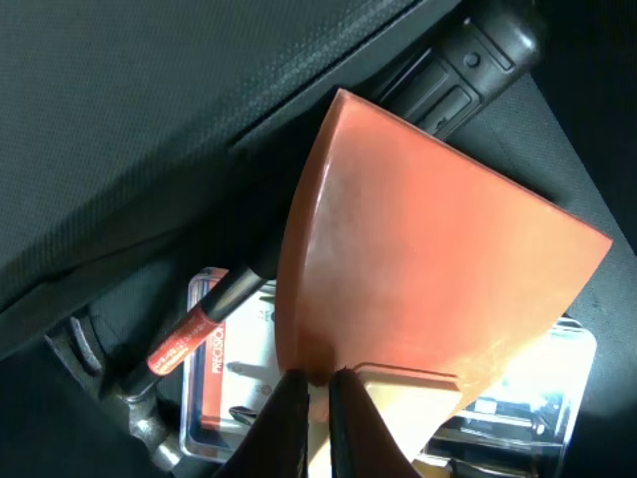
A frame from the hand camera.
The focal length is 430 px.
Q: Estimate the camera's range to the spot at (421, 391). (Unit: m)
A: 0.100 m
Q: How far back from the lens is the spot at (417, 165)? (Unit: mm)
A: 80 mm
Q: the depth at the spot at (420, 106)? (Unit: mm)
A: 86 mm
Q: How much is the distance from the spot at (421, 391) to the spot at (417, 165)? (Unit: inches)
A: 2.1 in
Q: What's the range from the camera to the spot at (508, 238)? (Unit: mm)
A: 95 mm
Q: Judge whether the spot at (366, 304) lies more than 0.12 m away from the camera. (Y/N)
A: N
